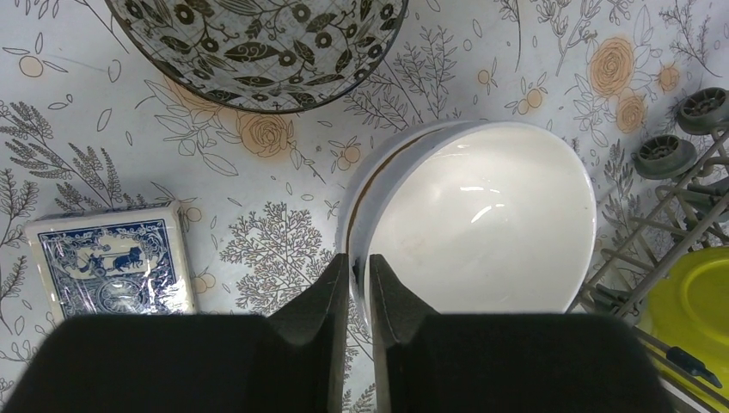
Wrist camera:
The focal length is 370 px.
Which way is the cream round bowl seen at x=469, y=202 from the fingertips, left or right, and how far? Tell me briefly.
From here, 5.9 cm right.

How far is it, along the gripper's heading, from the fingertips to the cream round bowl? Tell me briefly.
5.3 cm forward.

